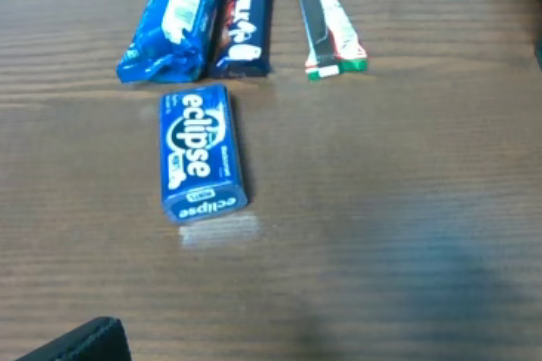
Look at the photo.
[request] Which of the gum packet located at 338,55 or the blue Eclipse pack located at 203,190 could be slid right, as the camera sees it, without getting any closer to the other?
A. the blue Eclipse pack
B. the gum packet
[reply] B
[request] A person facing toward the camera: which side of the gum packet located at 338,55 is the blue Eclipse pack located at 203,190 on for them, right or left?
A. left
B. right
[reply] B
